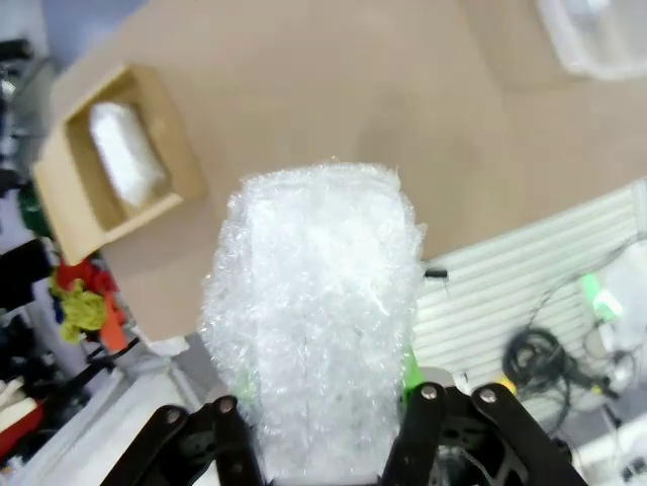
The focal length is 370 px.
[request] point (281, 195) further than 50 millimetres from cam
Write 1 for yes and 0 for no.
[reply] 1
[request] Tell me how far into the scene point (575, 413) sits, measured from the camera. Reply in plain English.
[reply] Looks like 742 millimetres.
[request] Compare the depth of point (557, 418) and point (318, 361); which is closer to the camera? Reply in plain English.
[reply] Going with point (318, 361).
